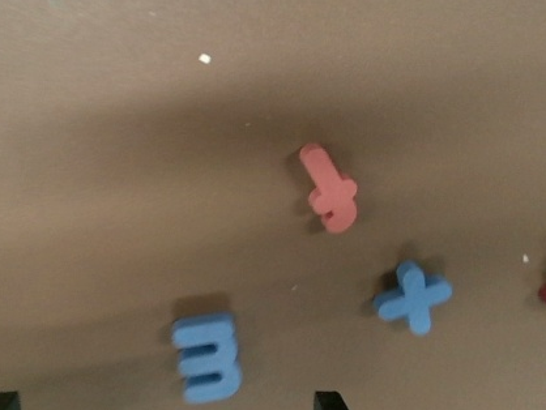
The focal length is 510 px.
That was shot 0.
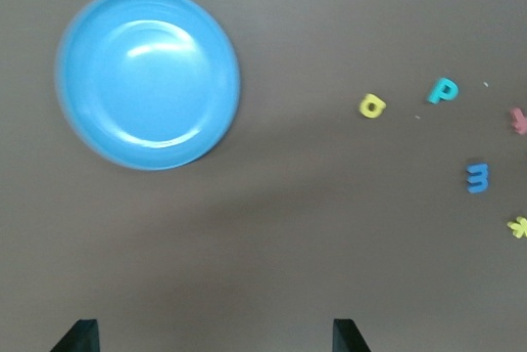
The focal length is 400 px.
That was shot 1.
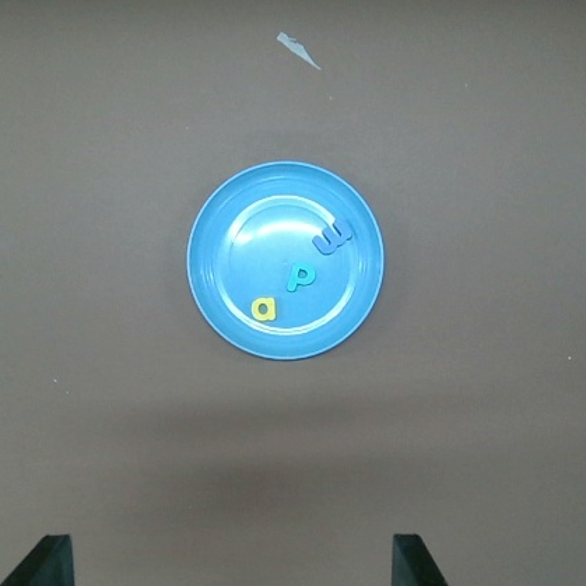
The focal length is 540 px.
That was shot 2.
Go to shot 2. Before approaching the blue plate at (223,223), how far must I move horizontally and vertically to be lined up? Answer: Left by 37 mm / up by 148 mm.
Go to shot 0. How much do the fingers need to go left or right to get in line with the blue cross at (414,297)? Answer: Right by 98 mm.
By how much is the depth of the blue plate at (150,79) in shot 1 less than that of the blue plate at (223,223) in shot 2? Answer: 95 mm.
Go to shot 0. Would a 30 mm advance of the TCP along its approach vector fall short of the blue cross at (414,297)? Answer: Yes.
